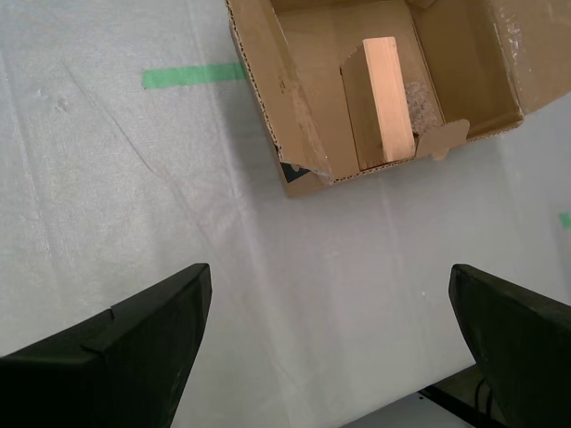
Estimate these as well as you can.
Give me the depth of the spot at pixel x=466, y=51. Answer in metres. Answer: Roughly 0.391 m
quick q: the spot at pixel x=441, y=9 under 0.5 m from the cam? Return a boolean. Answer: True
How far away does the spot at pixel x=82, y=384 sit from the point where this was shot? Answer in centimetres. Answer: Roughly 5.3 cm
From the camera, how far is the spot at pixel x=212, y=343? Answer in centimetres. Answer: Roughly 34.2 cm
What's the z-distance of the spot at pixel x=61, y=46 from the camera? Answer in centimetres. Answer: Roughly 33.1 cm
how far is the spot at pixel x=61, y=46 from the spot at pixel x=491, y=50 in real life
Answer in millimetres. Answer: Roughly 412 mm
